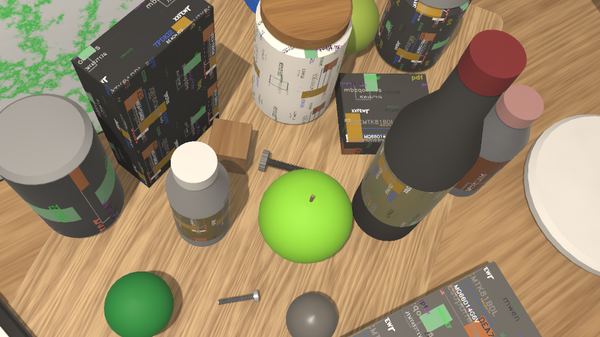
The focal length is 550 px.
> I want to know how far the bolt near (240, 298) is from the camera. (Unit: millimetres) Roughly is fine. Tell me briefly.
It's 435 millimetres away.
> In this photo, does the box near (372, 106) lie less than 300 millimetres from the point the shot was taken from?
No
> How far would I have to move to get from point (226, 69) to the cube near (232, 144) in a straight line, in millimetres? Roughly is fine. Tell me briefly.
About 103 millimetres apart.
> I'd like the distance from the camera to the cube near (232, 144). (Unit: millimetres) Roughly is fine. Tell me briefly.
The cube near (232, 144) sits about 460 millimetres away.
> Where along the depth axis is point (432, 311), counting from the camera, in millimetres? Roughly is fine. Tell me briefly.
About 420 millimetres.
